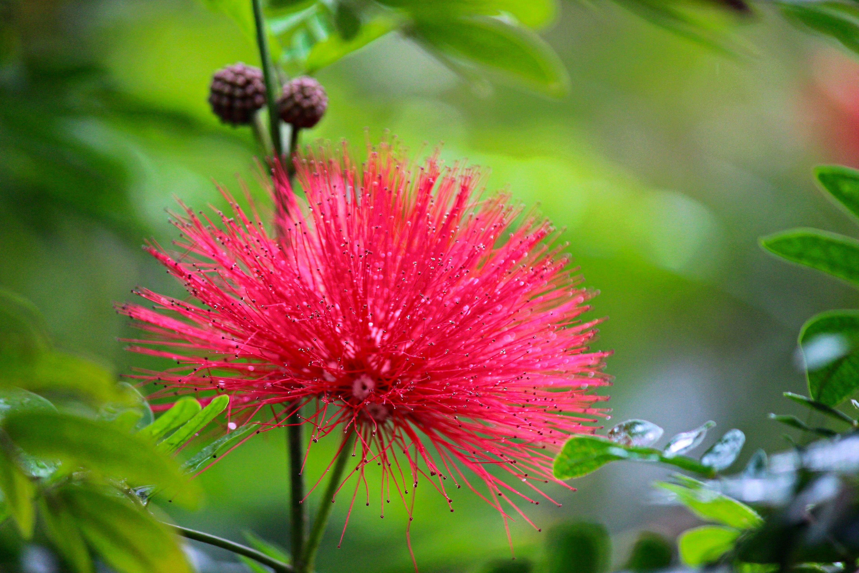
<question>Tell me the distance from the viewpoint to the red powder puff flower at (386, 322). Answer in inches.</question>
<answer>6.0 inches</answer>
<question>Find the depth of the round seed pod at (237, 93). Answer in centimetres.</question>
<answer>16.1 centimetres</answer>
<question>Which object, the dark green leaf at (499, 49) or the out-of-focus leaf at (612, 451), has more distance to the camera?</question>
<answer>the dark green leaf</answer>
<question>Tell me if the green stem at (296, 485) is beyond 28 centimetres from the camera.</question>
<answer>nope</answer>
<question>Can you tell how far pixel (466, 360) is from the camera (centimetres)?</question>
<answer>15.1 centimetres</answer>
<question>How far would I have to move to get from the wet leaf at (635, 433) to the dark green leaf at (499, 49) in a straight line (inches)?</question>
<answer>2.9 inches</answer>
